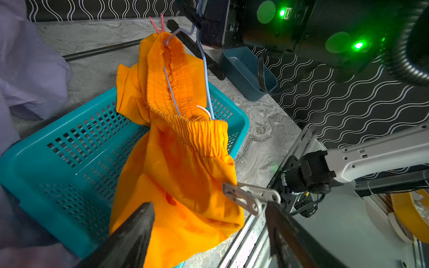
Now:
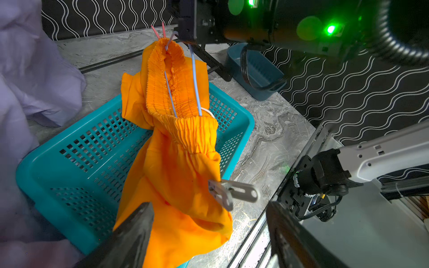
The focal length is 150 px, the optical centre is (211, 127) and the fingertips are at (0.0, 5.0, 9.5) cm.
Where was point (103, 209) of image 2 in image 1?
[94, 207]
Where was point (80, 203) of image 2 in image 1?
[69, 201]
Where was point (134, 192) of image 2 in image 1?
[134, 191]
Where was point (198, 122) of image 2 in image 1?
[213, 126]
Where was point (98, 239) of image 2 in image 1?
[94, 240]
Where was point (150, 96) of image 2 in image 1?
[151, 92]
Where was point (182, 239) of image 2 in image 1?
[184, 238]
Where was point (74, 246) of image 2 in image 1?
[67, 248]
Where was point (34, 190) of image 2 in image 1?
[19, 187]
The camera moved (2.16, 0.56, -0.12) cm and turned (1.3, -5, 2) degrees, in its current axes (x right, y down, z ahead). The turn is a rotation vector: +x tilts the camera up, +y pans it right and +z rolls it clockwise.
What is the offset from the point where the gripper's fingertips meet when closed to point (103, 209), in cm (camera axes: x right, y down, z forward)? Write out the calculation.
Match in image 1: (94, 207)
Lens distortion: small
With the camera's turn undone = (94, 207) rotated by (-1.3, 5, -2) degrees = (115, 210)
Parallax in x = 115 - 103 = 12 px
Pixels from centre = 115 - 211 = -96 px
Depth = (focal length * move right - pixels from centre * move ahead) / parallax = (150 * 2.16 - (-96) * (-0.12)) / 12 = (324 - 11.52) / 12 = 312.48 / 12 = 26.0 cm
Right of the camera ~ -18.7 cm
Down from the camera ~ 13.4 cm
Offset = (right, down, depth) - fingertips = (-18.7, 13.4, 26.0) - (0.0, 5.0, 9.5) = (-18.7, 8.4, 16.5) cm
Between the fingers? no
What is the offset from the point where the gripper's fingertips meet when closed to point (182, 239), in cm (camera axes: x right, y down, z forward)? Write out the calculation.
Match in image 1: (184, 238)
Lens distortion: small
With the camera's turn undone = (184, 238) rotated by (-1.3, 5, -2) degrees = (201, 243)
Parallax in x = 201 - 182 = 19 px
Pixels from centre = 201 - 211 = -10 px
Depth = (focal length * move right - pixels from centre * move ahead) / parallax = (150 * 2.16 - (-10) * (-0.12)) / 19 = (324 - 1.2) / 19 = 322.8 / 19 = 17.0 cm
Right of the camera ~ -3.3 cm
Down from the camera ~ 11.9 cm
Offset = (right, down, depth) - fingertips = (-3.3, 11.9, 17.0) - (0.0, 5.0, 9.5) = (-3.3, 6.9, 7.5) cm
Between the fingers? no
